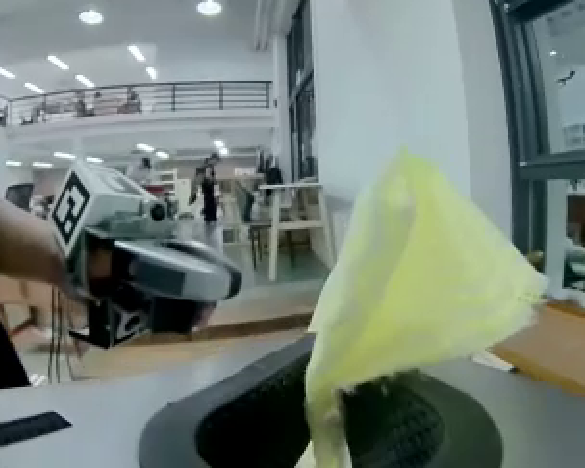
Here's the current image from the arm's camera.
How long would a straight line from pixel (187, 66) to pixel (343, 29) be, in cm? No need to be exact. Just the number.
533
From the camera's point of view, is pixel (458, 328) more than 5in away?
No.
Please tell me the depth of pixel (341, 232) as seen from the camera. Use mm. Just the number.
2218
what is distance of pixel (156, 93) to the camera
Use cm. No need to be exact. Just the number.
628
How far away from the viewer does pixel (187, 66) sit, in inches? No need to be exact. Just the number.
235
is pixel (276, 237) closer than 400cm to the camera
Yes.
